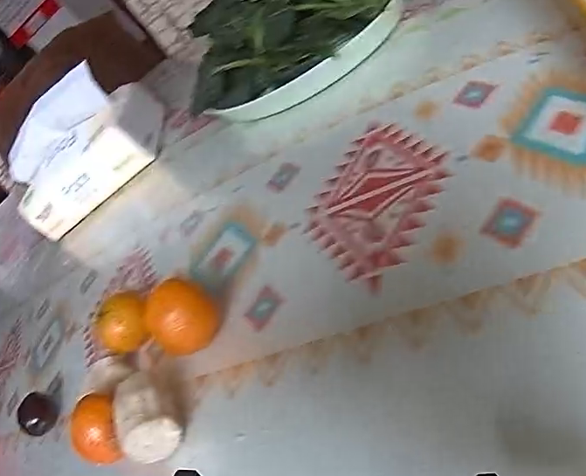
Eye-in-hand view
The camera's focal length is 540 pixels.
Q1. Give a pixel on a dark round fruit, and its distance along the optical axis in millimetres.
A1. (36, 412), 290 millimeters

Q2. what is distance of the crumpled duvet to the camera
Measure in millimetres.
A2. not in the image

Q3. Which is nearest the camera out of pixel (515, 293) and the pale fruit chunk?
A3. pixel (515, 293)

